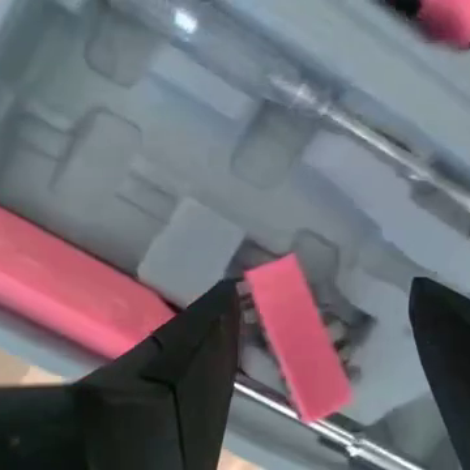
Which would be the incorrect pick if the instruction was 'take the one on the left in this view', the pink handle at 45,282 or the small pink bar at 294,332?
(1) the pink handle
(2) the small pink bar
2
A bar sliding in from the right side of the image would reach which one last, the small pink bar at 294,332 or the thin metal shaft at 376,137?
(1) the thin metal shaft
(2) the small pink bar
2
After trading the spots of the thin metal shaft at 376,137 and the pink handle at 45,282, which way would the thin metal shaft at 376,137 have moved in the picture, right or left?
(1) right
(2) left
2
